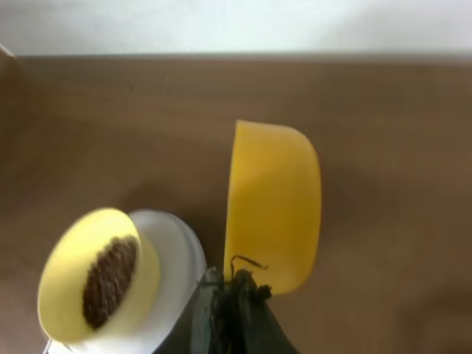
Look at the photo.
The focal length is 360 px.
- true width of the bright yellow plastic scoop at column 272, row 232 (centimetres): 2.9
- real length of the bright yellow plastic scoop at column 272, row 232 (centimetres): 5.3
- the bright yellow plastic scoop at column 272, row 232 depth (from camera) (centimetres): 10.5
